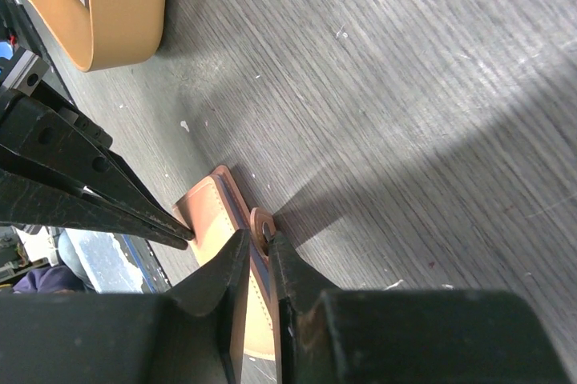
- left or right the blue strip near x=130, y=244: left
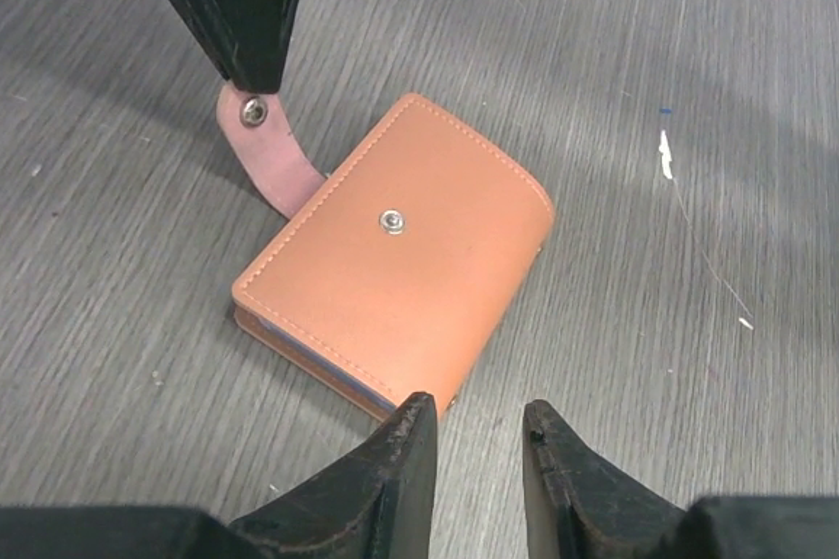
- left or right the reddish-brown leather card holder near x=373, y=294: left
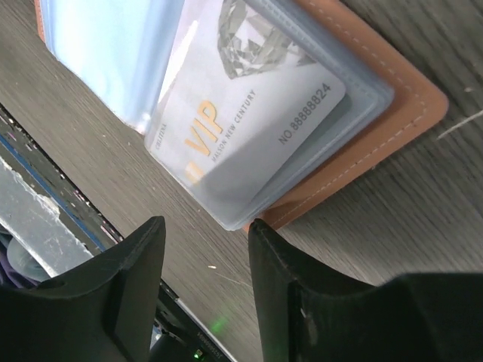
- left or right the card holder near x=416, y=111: right
